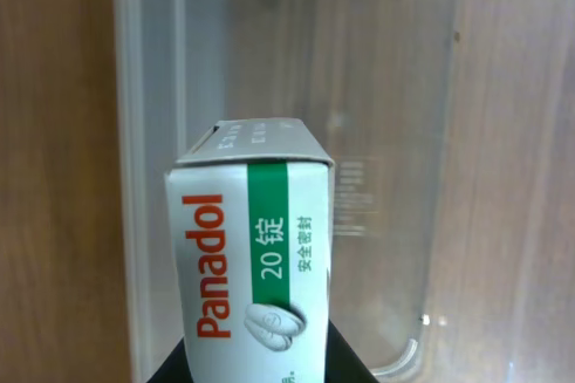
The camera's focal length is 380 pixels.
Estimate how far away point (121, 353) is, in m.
0.230
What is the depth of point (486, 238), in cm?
19.9
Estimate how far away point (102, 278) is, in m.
0.222
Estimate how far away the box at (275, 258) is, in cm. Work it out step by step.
Actual size ~ 2.3 cm
Opposite edges: (175, 258), (330, 258)
Apparent size = 330 - 175 = 155 px
Distance = focal length * actual size / apparent size = 380 * 2.3 / 155 = 5.6 cm
